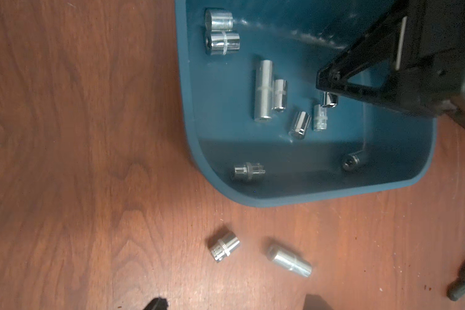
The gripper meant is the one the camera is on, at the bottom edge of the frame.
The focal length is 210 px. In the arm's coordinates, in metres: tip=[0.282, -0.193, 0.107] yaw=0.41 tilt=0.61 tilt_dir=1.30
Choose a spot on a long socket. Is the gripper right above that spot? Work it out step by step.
Long socket: at (290, 260)
Going straight down, the gripper lands at: (195, 243)
Gap right in the picture ≈ 0.090 m
Gap up in the picture ≈ -0.022 m
Picture right, in the arm's axes = (cos(yaw), sin(yaw)) = (cos(0.41), sin(0.41)) = (0.917, 0.399)
Picture up, in the arm's axes = (-sin(yaw), cos(yaw)) = (-0.399, 0.917)
Move = gap right · picture right + gap up · picture up = 0.090 · (0.917, 0.399) + (-0.022) · (-0.399, 0.917) = (0.091, 0.016) m
Target = tip + move = (0.282, -0.193) + (0.091, 0.016) = (0.373, -0.177) m
Length of the move = √(0.091² + 0.016²) = 0.092 m
Lined up (within 0.02 m)? 0.092 ≥ 0.02, so no
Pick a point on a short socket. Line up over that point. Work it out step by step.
Short socket: at (224, 247)
Going straight down, the gripper lands at: (195, 243)
Gap right in the picture ≈ 0.022 m
Gap up in the picture ≈ -0.002 m
Picture right, in the arm's axes = (cos(yaw), sin(yaw)) = (cos(0.41), sin(0.41)) = (0.917, 0.399)
Picture up, in the arm's axes = (-sin(yaw), cos(yaw)) = (-0.399, 0.917)
Move = gap right · picture right + gap up · picture up = 0.022 · (0.917, 0.399) + (-0.002) · (-0.399, 0.917) = (0.021, 0.007) m
Target = tip + move = (0.282, -0.193) + (0.021, 0.007) = (0.303, -0.186) m
Length of the move = √(0.021² + 0.007²) = 0.022 m
Lined up before the move (within 0.02 m)? 0.022 ≥ 0.02, so no
